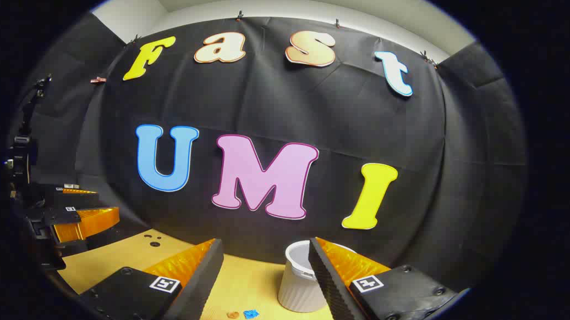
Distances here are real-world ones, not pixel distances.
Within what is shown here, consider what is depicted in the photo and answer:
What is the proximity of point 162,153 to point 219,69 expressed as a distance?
1.586 feet

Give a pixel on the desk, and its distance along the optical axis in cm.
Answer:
(253, 292), 44.0 cm

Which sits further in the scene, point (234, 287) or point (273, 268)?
point (273, 268)

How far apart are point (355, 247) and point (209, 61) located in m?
1.122

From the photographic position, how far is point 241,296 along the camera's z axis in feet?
1.332

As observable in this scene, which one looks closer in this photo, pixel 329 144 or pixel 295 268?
pixel 295 268

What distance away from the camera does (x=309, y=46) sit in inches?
24.90

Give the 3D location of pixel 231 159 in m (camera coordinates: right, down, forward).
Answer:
(-0.195, -0.003, 0.621)

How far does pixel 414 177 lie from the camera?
1.946 ft

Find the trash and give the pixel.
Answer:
(251, 314)

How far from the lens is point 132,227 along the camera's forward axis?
0.595m

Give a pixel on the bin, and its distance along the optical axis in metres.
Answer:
(299, 286), 0.352 metres

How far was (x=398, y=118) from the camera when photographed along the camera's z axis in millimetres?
608

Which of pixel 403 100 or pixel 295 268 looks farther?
pixel 403 100

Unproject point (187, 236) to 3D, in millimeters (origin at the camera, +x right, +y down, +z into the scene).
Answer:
(-446, 411, 658)

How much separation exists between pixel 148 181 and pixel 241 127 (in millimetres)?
531

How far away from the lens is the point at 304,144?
2.010 ft

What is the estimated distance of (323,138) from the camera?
61.5 centimetres

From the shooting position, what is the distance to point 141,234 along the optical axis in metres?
0.603

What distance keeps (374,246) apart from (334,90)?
755mm
